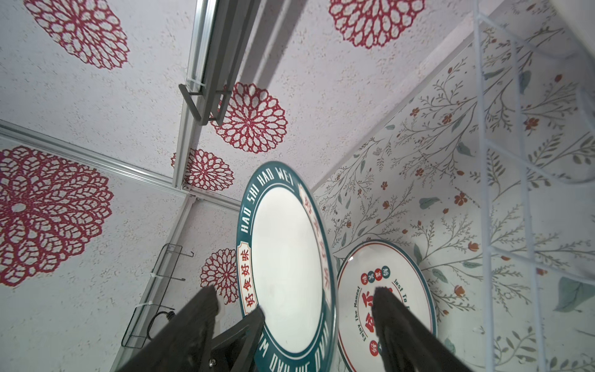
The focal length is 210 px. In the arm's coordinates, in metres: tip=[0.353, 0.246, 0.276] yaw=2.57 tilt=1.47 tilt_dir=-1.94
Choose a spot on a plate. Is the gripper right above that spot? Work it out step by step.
Plate: at (286, 278)
Going straight down, the gripper lands at: (575, 362)
Offset right in the picture ≈ -0.085 m
Offset up in the picture ≈ 0.056 m
Picture right, in the arm's axes = (cos(yaw), sin(yaw)) = (cos(2.57), sin(2.57)) = (-0.841, 0.541)
Picture up, in the arm's axes = (-sin(yaw), cos(yaw)) = (-0.541, -0.841)
Move = offset right × picture right + offset up × picture up = -0.085 × (-0.841, 0.541) + 0.056 × (-0.541, -0.841) = (0.041, -0.093) m
Target = tip + move = (0.353, 0.246) + (0.041, -0.093) = (0.394, 0.153) m
Distance to move = √(0.041² + (-0.093)²) = 0.102 m
Lined up (within 0.02 m)? 0.102 ≥ 0.02, so no
